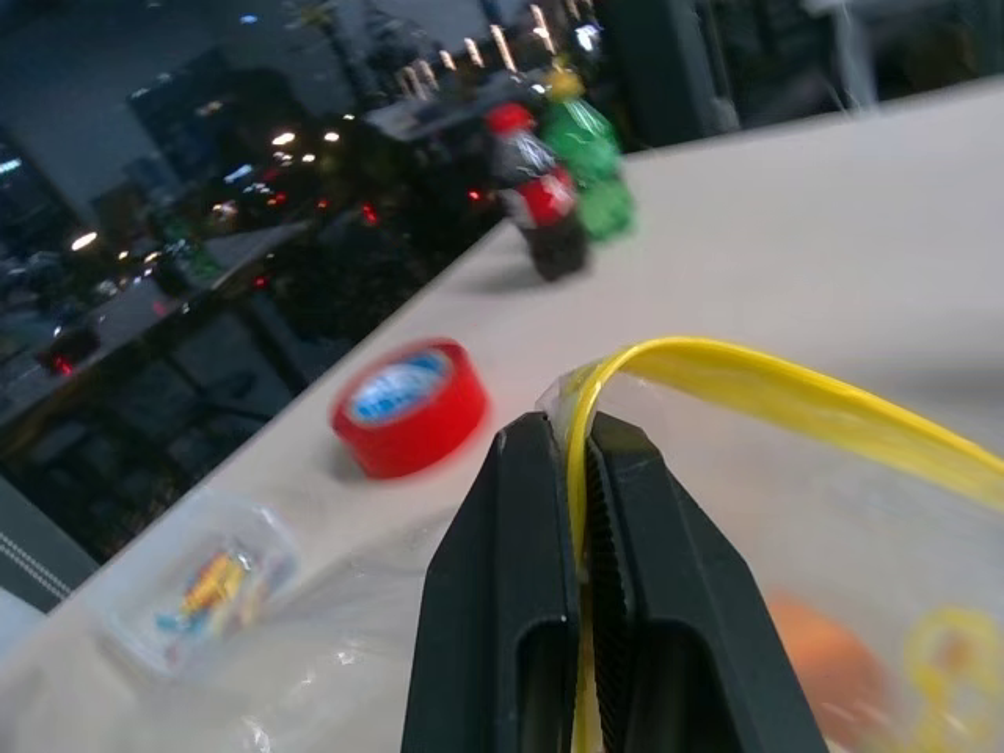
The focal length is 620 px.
need width of the red tape roll at pixel column 413, row 407
[centimetres]
9.8
Could you estimate how far the red tape roll at pixel column 413, row 407 is from the camera (centimetres)?
40.4
